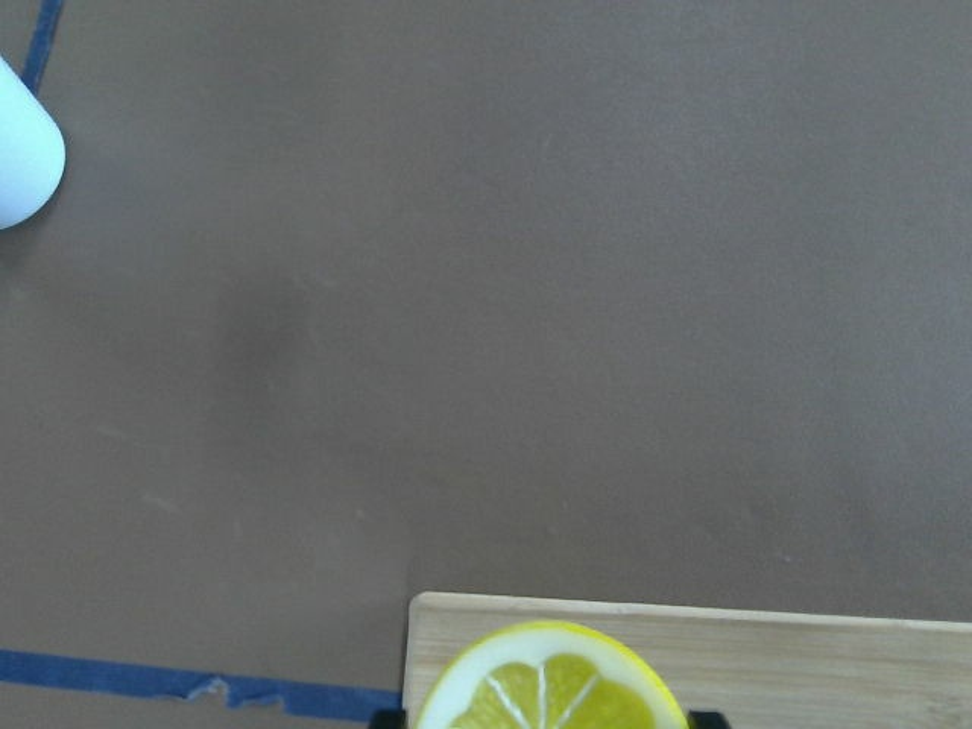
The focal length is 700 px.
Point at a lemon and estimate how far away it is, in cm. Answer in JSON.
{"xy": [550, 687], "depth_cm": 13.6}
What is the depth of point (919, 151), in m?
0.262
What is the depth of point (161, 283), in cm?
27.1
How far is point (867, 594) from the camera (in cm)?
22.6
